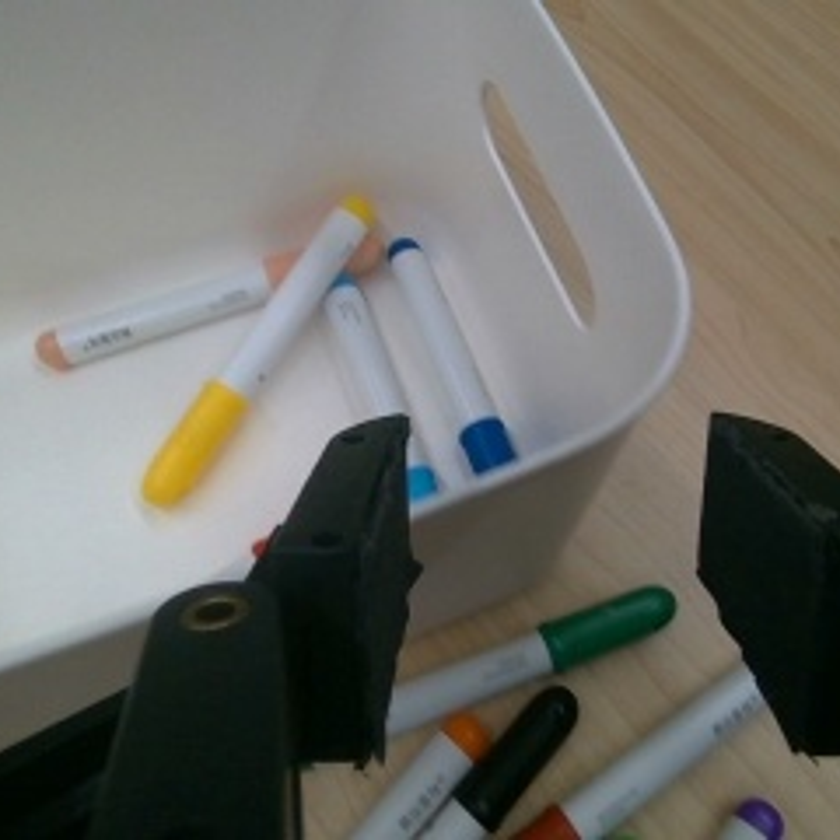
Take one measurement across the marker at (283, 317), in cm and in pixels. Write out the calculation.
True size ≈ 13.7 cm
Edges: (155, 501), (366, 200)
Apparent size = √((366 - 155)² + (501 - 200)²) = 368 px
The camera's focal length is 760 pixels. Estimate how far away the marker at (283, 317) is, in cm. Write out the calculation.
Distance from the camera = focal length × true size / apparent size = 760 × 13.7 / 368 = 28.3 cm
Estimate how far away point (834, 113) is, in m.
0.364
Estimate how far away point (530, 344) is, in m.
0.249
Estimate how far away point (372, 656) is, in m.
0.077
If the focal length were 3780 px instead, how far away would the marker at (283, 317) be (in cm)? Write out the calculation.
Distance from the camera = focal length × true size / apparent size = 3780 × 13.7 / 368 = 140.7 cm
